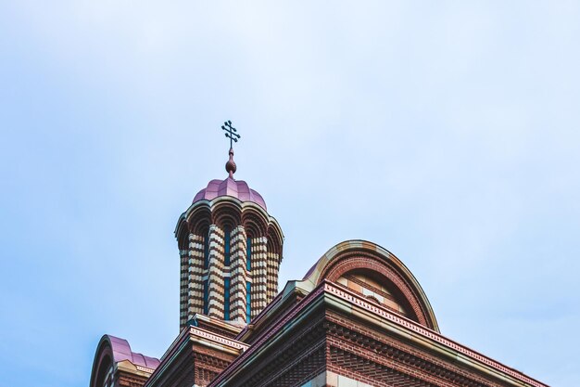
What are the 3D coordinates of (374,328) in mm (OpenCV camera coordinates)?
(1863, 2973, 16703)

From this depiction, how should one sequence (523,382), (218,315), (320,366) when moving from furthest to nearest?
(218,315) → (523,382) → (320,366)

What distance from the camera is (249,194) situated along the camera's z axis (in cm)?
3897

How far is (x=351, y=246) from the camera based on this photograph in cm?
2469

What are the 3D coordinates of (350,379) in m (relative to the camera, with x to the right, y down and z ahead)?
(1.27, 3.87, 15.87)

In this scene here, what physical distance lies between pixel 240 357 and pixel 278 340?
6.08 feet

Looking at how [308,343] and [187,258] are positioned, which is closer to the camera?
[308,343]

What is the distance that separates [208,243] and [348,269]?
1387cm

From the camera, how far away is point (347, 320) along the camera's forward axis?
53.1ft

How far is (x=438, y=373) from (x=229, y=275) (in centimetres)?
1935

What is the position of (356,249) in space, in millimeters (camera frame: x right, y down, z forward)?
(2174, 1824, 24938)

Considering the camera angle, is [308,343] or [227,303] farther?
[227,303]

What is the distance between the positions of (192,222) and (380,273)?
14.9 meters

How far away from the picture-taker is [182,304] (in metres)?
37.1

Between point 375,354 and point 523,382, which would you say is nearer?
point 375,354

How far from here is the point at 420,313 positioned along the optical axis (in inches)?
1049

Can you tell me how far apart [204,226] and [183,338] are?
16.1 metres

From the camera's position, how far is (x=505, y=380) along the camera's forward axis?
63.5 ft

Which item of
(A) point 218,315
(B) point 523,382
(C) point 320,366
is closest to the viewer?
(C) point 320,366

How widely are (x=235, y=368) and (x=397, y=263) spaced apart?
937 cm

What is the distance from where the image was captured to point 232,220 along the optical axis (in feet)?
123

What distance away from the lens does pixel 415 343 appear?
17375 mm

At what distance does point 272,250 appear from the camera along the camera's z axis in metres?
39.1
